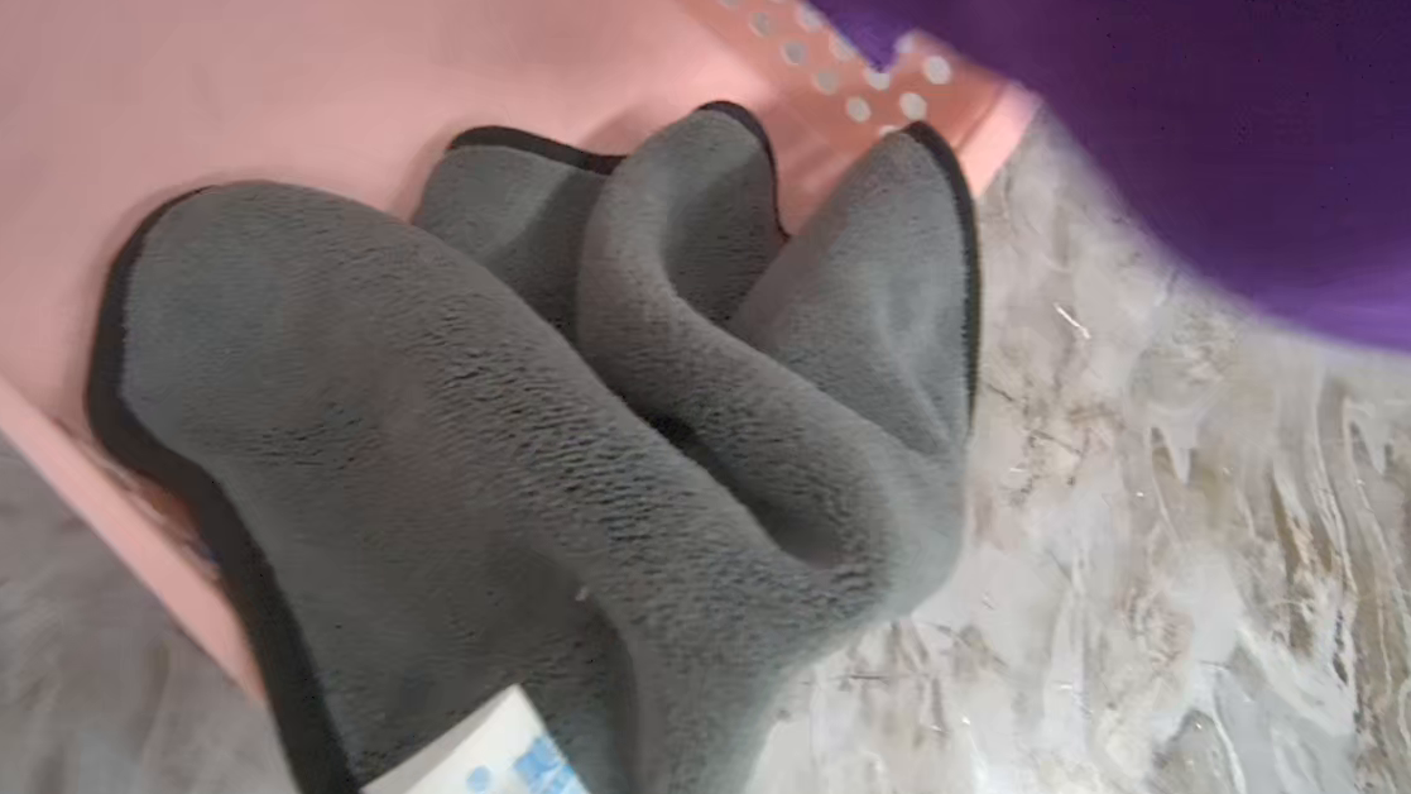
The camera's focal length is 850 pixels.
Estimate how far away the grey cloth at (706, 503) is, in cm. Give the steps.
Actual span ≈ 13.9 cm
Edge pixels: (237, 604), (962, 449)
Span in the image = √((962 − 237)² + (604 − 449)²) = 741 px
Depth = focal length × actual span / span in the image = 850 × 13.9 / 741 = 15.9 cm
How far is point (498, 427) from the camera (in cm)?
15.9
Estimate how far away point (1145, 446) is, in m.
0.307
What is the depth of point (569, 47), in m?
0.292
